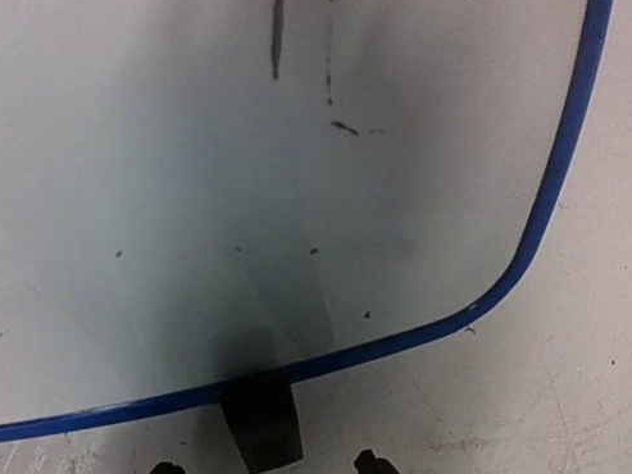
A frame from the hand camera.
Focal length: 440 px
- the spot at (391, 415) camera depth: 113 mm
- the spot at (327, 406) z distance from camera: 110 mm
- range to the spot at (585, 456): 122 mm
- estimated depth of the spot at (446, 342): 123 mm
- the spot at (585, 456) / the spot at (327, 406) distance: 98 mm
